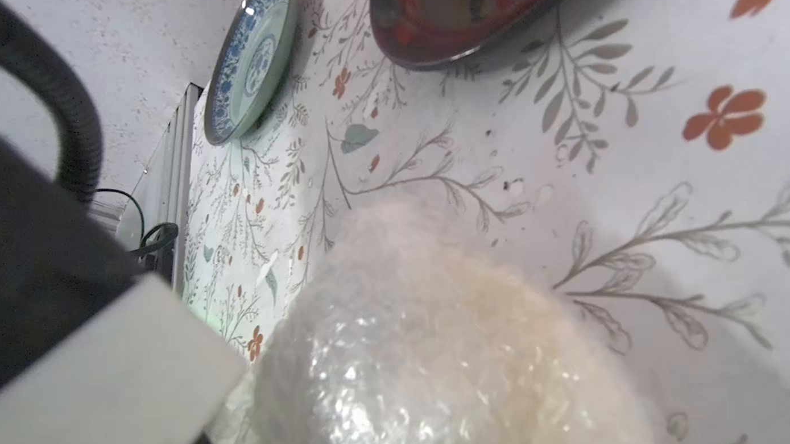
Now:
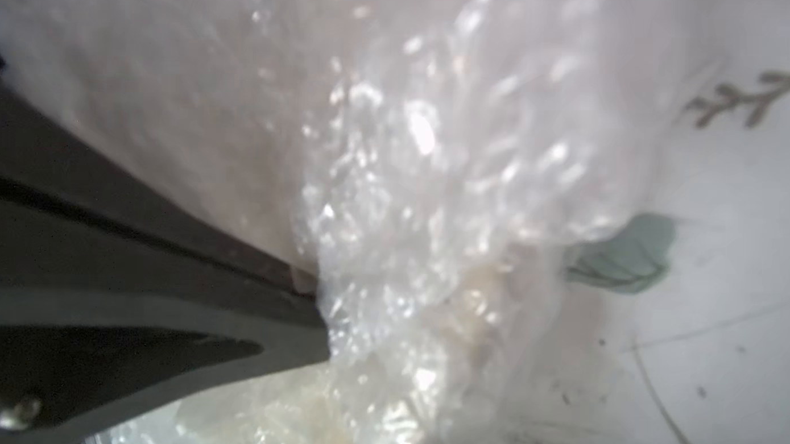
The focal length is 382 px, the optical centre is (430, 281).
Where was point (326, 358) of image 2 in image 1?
out of view
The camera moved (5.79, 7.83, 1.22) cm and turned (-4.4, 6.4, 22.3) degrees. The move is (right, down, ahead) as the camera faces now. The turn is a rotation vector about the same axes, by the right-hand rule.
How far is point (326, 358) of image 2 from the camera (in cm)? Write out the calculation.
Same point in image 1: out of view, so can't triangulate
Depth by eye ≈ 9.1 cm
